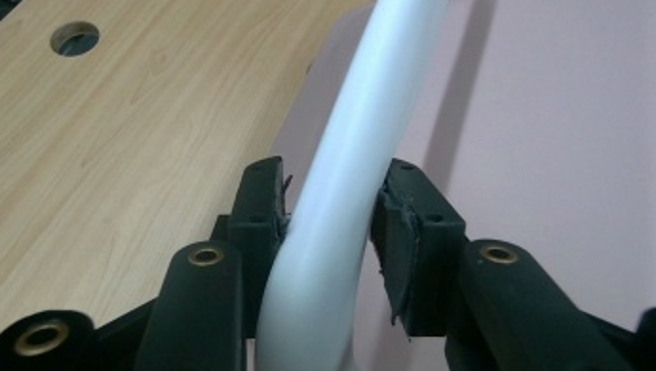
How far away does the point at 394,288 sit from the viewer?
0.093 metres

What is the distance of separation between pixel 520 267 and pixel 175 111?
364 millimetres

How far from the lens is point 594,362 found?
0.181ft

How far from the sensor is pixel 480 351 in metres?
0.076

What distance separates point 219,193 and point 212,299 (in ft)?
0.956

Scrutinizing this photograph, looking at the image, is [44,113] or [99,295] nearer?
[99,295]

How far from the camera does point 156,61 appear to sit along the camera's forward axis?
409 mm

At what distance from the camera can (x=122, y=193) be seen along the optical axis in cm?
33.9

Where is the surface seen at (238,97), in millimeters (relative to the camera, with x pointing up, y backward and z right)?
(84, -396, -86)

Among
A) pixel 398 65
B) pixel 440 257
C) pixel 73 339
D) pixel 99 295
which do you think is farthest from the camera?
pixel 99 295

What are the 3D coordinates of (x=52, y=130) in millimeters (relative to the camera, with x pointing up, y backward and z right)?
(50, -361, -251)

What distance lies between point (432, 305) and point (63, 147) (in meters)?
0.376

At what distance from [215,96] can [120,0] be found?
0.570 ft

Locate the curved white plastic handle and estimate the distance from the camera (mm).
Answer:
(347, 164), 97 mm

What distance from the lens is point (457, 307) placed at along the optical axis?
82mm

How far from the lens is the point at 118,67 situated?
1.317ft

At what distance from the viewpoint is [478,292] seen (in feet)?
0.233

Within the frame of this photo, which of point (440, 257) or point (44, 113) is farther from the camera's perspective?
point (44, 113)
